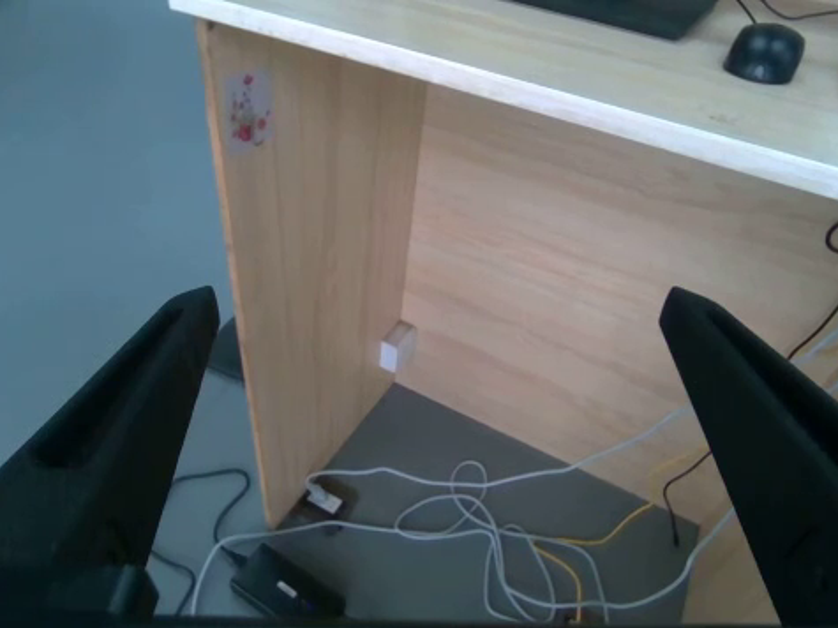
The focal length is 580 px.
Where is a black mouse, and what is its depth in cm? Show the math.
Location: (764, 55)
Edges: (736, 40), (797, 66)
Apparent size = √((797 - 736)² + (66 - 40)²) = 66 px
Physical size ≈ 5.0 cm
Distance = focal length · physical size / apparent size = 580 · 5.0 / 66 = 43.9 cm
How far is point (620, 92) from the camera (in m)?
0.377
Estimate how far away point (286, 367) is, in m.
0.909
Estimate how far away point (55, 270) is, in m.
1.651
